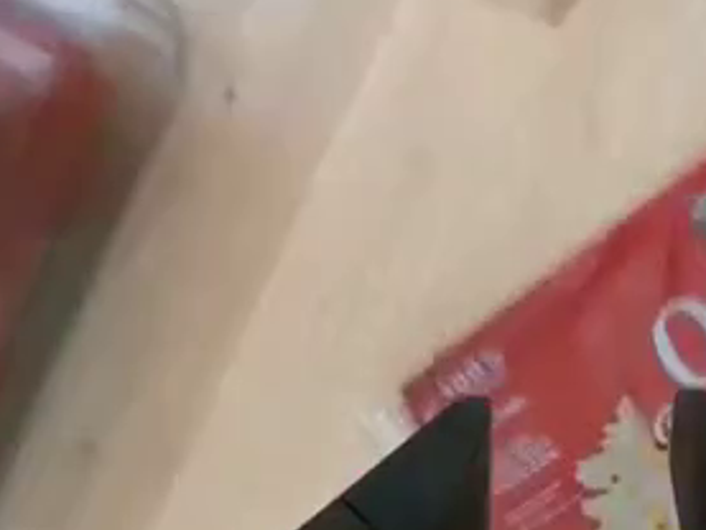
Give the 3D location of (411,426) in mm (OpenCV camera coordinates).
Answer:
(15, 39, 200)

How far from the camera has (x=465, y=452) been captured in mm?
85

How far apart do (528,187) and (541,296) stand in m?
0.026

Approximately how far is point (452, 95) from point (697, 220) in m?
0.072

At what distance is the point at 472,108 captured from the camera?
0.202 meters

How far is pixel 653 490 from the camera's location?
16.2cm

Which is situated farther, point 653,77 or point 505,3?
point 505,3

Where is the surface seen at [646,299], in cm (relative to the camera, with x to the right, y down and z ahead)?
(5.9, 0.7, 15.9)

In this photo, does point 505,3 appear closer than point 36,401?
Yes

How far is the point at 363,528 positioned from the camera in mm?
70

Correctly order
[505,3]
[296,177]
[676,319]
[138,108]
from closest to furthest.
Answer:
[676,319] < [505,3] < [296,177] < [138,108]

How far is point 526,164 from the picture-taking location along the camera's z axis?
0.632 feet

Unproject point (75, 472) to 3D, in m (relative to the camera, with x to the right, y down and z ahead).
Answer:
(-0.079, 0.060, 0.256)

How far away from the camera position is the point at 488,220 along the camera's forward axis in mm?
196

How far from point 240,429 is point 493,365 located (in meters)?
0.074

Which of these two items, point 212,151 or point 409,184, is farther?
point 212,151

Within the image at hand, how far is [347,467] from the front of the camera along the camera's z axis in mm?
208

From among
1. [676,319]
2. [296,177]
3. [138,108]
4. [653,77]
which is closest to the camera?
[676,319]

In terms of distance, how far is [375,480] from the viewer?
3.14 inches

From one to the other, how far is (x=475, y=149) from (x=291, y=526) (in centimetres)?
10.6

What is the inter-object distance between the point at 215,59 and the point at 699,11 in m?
0.135

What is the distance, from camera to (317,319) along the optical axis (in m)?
0.218

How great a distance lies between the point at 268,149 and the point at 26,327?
0.087 m
